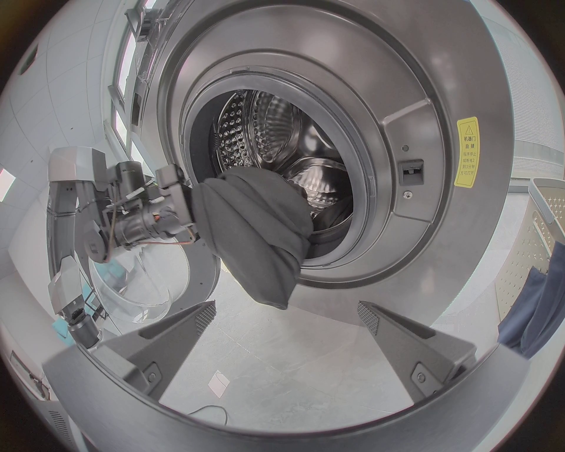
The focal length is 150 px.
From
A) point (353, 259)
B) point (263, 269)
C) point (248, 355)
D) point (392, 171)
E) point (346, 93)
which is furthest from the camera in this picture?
point (248, 355)

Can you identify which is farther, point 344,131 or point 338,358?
point 338,358

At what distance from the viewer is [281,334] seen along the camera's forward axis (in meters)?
0.467

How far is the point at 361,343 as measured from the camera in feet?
1.120

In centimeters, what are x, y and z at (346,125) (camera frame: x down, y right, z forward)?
(-7.8, 5.0, 10.2)

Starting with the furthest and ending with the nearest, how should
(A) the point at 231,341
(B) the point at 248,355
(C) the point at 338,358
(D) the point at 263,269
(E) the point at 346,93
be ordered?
(A) the point at 231,341 → (B) the point at 248,355 → (C) the point at 338,358 → (D) the point at 263,269 → (E) the point at 346,93

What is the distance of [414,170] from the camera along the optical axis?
9.8 centimetres

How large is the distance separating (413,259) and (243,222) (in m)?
0.203

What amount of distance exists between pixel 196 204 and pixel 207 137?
158mm

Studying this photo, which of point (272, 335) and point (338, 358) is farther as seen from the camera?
point (272, 335)

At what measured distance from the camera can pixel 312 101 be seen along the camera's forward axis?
0.099 metres

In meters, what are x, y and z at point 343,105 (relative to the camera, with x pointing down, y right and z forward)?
(-0.092, 0.046, 0.094)

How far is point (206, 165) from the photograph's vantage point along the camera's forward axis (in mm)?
277

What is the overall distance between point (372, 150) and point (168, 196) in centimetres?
21.3

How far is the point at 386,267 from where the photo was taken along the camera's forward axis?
187 millimetres

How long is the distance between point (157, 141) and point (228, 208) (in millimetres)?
268

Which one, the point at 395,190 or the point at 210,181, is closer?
the point at 395,190

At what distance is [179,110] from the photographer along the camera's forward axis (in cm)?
17.0

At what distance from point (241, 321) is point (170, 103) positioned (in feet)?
2.363

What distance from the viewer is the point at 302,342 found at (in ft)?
1.371

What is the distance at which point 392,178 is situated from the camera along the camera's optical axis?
112 millimetres

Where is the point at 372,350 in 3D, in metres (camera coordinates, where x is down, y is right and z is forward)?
(0.347, 0.250, 0.312)

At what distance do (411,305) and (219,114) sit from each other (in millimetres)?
470
